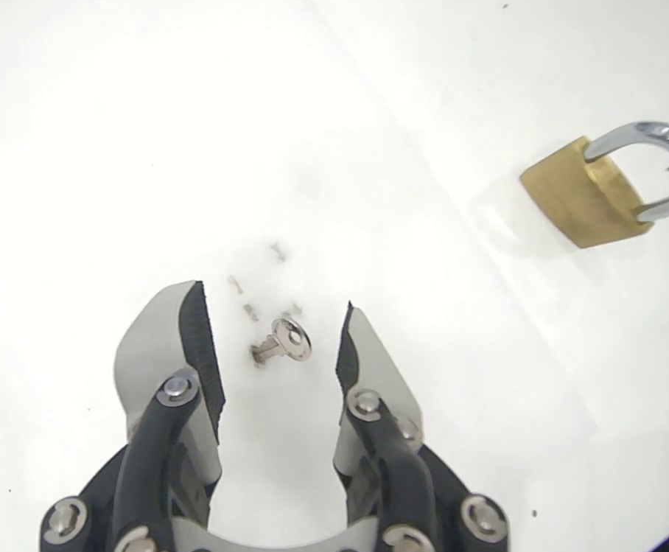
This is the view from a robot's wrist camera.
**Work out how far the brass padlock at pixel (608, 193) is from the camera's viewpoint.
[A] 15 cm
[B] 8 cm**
A

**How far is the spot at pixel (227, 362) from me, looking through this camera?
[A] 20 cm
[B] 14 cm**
B

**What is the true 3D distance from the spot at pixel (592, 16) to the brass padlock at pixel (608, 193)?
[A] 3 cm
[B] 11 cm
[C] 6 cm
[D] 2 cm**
B

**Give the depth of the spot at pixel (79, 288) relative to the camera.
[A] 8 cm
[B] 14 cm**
B

